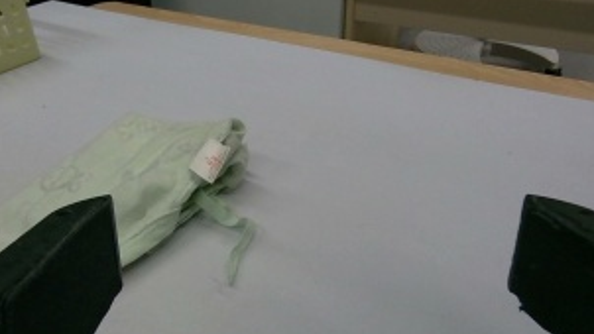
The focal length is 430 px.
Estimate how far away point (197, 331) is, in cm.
18.0
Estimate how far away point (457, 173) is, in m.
0.261
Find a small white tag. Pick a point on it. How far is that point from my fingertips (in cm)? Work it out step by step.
Where the fingertips would meet: at (308, 207), depth ~ 11.2 cm
Small white tag: at (207, 164), depth ~ 22.1 cm
Forward = object depth - fingertip depth = 22.1 - 11.2 = 10.9 cm
Right of the fingertips ~ -4.3 cm
Down from the fingertips ~ -1.6 cm
Distance = sqrt(forward**2 + right**2 + down**2) = sqrt(10.9**2 + (-4.3)**2 + (-1.6)**2) = 11.8 cm
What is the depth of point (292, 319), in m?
0.183
